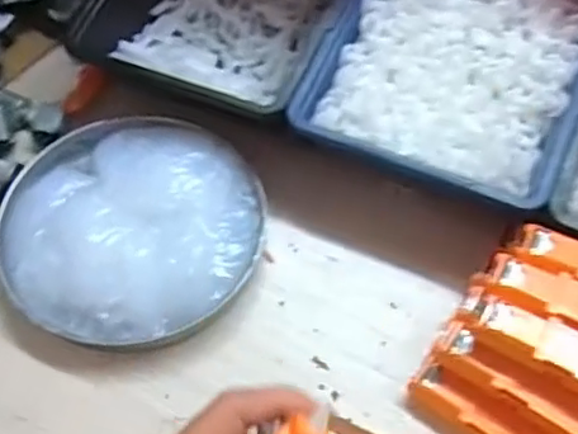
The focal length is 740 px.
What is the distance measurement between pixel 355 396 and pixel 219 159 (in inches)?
6.07

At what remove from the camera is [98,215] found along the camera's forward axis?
0.404 meters

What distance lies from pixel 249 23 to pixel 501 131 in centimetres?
19.2

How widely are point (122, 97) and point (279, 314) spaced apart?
0.587 ft

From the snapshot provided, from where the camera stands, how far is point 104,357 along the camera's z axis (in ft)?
1.291

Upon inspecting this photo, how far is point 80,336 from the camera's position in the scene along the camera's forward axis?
15.29 inches

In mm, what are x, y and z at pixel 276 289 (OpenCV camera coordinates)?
(-7, 41, 413)

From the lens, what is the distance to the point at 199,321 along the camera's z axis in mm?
387

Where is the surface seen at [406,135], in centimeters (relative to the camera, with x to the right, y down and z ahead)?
(6.5, -4.5, 40.8)

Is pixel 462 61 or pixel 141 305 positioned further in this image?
pixel 462 61

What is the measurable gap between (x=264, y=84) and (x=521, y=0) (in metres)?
0.162

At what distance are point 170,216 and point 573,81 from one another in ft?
0.760

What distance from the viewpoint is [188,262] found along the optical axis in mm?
395

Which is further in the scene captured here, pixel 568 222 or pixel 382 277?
pixel 382 277

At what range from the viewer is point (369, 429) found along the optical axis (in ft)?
1.218

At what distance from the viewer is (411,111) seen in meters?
0.416

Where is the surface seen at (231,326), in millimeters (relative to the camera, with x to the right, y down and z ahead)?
(-31, 60, 405)

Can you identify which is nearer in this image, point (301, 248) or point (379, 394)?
point (379, 394)

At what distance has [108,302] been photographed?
386 millimetres

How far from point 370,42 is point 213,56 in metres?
0.105

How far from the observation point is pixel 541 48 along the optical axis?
423 mm
